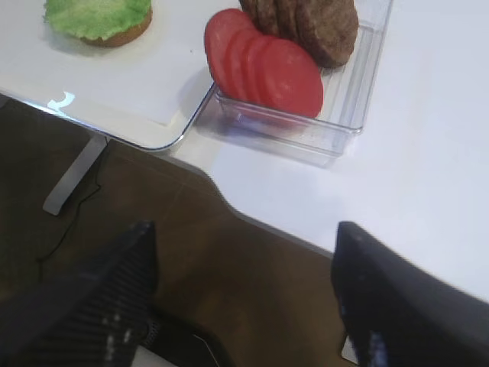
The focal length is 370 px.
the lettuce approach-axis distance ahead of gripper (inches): 13.4
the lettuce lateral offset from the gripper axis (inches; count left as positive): 6.5
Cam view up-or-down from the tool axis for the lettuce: up
